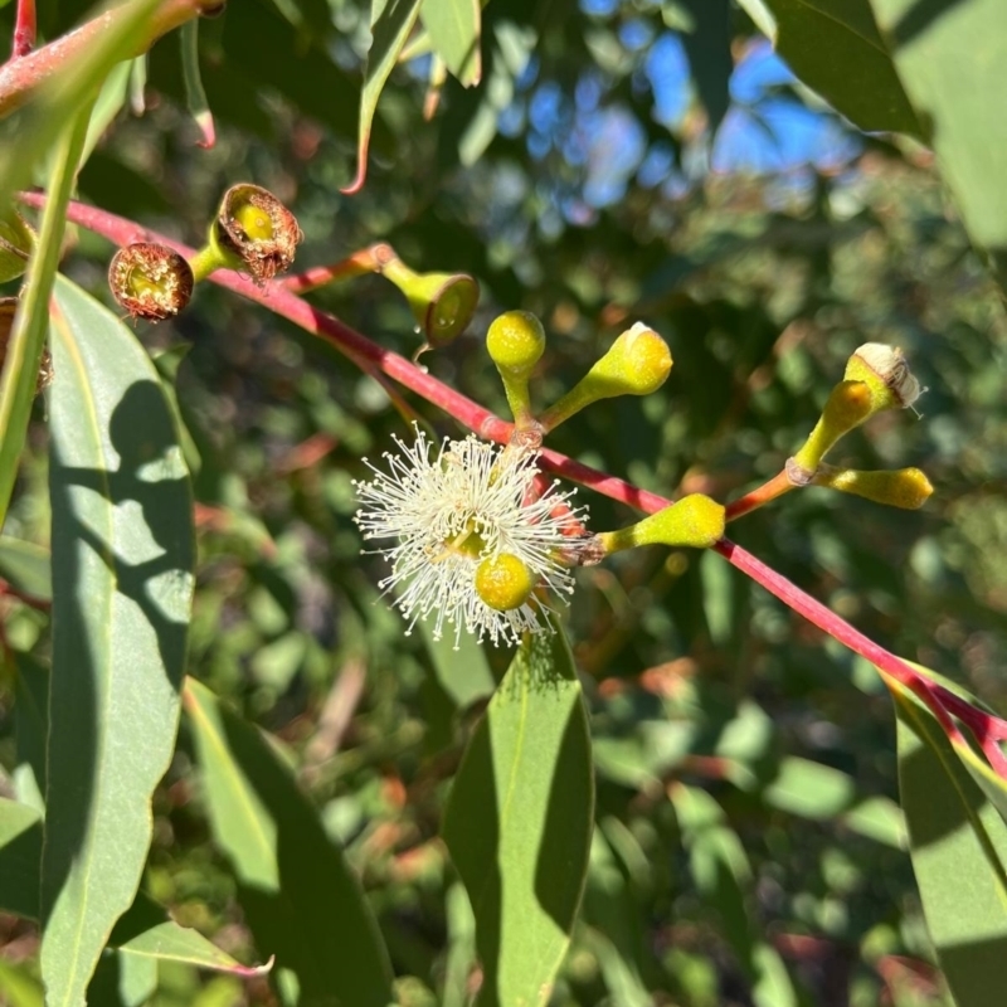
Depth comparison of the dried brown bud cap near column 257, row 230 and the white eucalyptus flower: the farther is the white eucalyptus flower.
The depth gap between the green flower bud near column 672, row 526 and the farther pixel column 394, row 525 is 3.8 cm.
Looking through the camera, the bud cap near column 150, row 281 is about 15.3 cm away.
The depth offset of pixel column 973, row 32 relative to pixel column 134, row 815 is -3.8 cm.
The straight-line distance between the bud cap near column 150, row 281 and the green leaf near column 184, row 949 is 7.1 cm.
